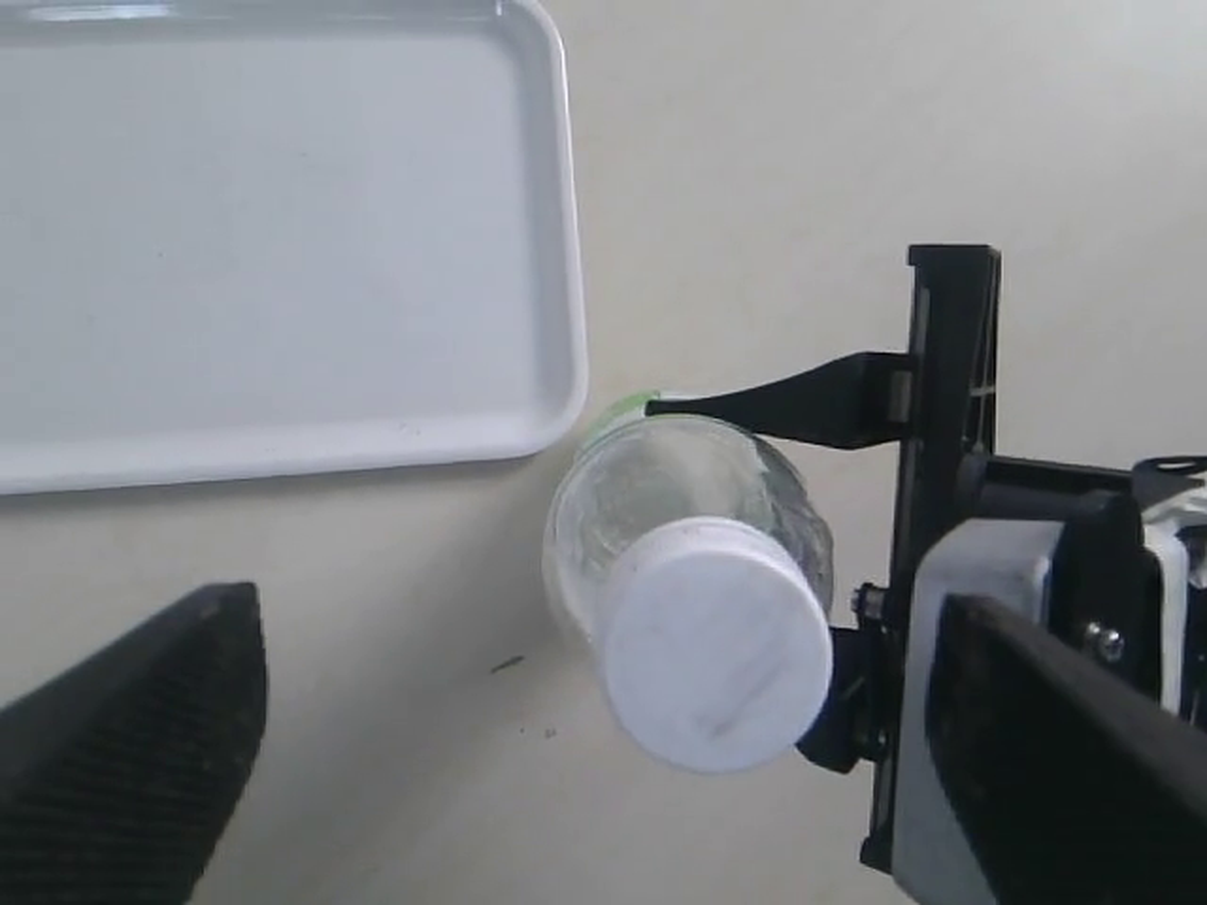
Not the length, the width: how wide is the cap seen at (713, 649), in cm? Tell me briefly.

Close to 3.7 centimeters.

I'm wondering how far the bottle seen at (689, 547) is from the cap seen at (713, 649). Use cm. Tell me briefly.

I get 1.6 centimeters.

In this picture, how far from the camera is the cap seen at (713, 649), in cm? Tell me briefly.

The cap seen at (713, 649) sits about 14.7 centimeters away.

